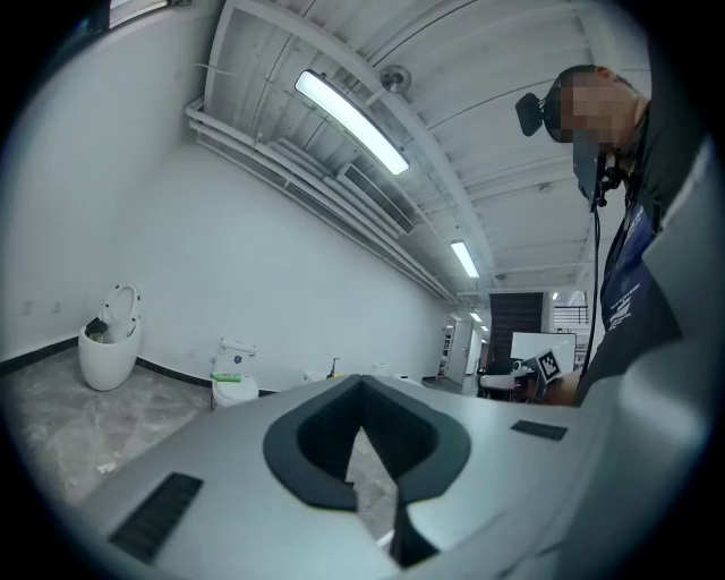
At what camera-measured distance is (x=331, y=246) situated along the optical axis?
2.656 metres

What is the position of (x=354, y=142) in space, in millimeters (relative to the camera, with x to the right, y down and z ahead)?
(-85, -1479, 1402)

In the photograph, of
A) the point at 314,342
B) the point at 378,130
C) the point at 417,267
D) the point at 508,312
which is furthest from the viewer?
the point at 508,312

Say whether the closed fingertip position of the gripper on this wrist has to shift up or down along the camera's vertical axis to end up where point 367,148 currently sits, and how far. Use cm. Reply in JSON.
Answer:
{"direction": "up", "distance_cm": 149.1}

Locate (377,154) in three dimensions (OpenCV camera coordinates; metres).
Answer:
(0.146, -1.283, 1.376)

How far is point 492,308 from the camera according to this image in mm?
4342

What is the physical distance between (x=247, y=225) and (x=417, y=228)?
2602 millimetres

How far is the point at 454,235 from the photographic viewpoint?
2675 mm

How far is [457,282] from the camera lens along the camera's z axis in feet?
14.206

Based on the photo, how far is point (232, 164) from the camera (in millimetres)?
1632

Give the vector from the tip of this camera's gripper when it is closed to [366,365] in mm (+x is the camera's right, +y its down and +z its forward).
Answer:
(66, 1363, 2902)

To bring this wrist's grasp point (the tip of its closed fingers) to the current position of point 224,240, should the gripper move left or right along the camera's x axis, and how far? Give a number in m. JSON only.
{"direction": "left", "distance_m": 1.640}

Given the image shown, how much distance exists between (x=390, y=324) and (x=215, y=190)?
3.645m

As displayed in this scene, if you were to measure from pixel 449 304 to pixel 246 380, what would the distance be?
5.352 m

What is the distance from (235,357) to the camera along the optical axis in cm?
135.3

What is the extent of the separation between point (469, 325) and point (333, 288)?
4086mm

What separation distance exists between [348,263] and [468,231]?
207.9 centimetres

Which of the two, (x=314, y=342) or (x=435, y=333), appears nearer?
(x=314, y=342)

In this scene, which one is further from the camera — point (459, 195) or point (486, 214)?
point (486, 214)

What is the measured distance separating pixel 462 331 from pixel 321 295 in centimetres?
424.1

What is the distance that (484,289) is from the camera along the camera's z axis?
385.7cm

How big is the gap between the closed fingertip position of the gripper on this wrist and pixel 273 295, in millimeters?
2269

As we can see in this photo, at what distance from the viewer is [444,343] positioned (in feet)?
16.593

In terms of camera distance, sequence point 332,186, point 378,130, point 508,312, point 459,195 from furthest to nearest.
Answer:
point 508,312, point 332,186, point 459,195, point 378,130

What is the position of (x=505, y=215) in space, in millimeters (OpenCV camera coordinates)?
(2004, -1030, 1869)

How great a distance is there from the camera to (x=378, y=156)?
139.7 centimetres

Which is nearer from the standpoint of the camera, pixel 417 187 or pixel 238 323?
pixel 238 323
